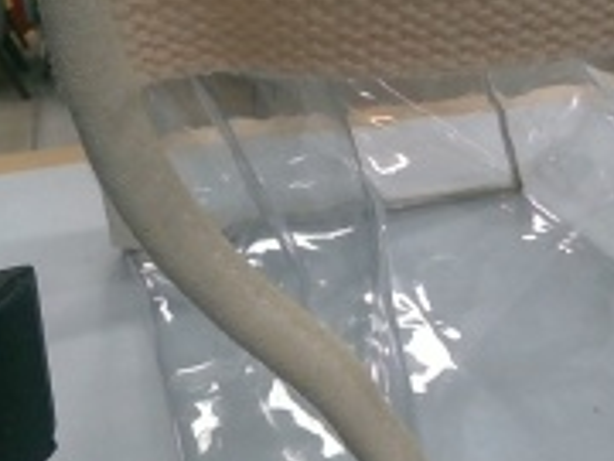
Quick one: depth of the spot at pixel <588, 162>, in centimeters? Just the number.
42.9

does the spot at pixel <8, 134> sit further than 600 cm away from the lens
nope

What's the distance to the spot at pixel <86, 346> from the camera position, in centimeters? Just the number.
27.0

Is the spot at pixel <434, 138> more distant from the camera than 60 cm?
nope

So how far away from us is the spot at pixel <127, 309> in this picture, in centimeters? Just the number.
29.3

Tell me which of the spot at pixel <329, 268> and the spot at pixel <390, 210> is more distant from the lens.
spot at pixel <390, 210>

